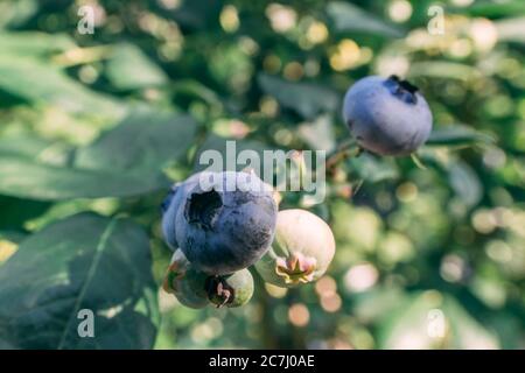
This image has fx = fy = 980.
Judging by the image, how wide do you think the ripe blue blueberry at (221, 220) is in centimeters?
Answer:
1.5 cm
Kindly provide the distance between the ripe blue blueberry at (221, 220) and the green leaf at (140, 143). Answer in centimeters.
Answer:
6.8 cm
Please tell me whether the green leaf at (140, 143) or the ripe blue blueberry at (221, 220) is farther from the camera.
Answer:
The green leaf
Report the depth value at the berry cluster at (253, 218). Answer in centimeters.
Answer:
14.0 cm
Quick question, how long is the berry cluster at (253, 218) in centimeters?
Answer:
4.8 cm
